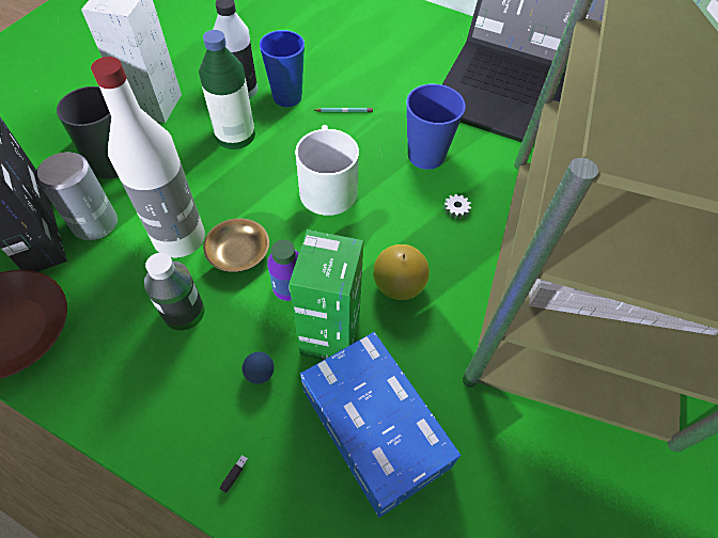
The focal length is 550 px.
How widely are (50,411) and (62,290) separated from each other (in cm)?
16.0

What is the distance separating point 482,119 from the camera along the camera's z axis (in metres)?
0.960

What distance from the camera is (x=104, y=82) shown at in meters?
0.571

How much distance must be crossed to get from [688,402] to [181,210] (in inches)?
27.79

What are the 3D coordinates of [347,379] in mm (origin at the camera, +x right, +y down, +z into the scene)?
(-13, 129, 648)

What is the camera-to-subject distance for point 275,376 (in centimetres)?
71.2

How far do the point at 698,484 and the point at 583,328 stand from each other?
25.2 centimetres

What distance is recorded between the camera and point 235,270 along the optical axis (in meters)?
0.770

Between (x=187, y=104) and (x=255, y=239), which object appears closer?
(x=255, y=239)

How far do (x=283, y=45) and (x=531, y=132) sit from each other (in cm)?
43.8

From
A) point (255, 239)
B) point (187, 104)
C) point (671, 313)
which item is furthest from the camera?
point (187, 104)

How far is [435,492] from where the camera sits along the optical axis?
641 mm

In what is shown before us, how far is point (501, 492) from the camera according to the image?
643 millimetres

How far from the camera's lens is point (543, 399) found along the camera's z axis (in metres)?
0.694

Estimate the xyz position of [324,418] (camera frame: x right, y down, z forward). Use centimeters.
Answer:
(-4.1, 17.6, 65.0)

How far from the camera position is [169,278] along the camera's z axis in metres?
0.662

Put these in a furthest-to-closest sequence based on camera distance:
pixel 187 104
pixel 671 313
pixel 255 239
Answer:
pixel 187 104, pixel 255 239, pixel 671 313

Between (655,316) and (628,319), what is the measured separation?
26 mm

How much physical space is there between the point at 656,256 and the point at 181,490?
560mm

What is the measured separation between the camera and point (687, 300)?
18.68 inches

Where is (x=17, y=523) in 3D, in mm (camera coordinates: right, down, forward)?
(-796, 594, 1295)
